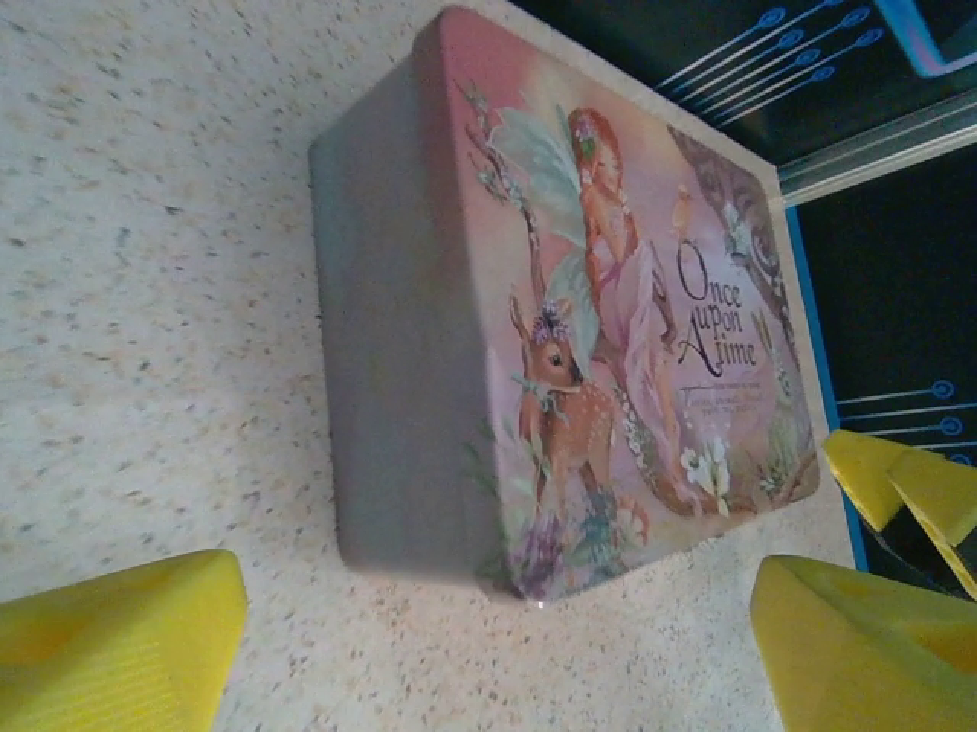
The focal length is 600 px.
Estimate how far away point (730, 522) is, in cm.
23.6
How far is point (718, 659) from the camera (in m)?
0.372
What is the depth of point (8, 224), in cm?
16.1
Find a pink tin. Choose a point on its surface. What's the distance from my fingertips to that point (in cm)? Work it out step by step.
Where the fingertips would meet: pixel (496, 583), depth ≈ 9.3 cm
Pink tin: pixel (565, 374), depth ≈ 17.9 cm
Forward = object depth − fingertip depth = 17.9 − 9.3 = 8.6 cm
Right of the fingertips ≈ 2.2 cm
Down from the fingertips ≈ -3.1 cm
Distance = √(forward² + right² + down²) = √(8.6² + 2.2² + (-3.1)²) = 9.4 cm
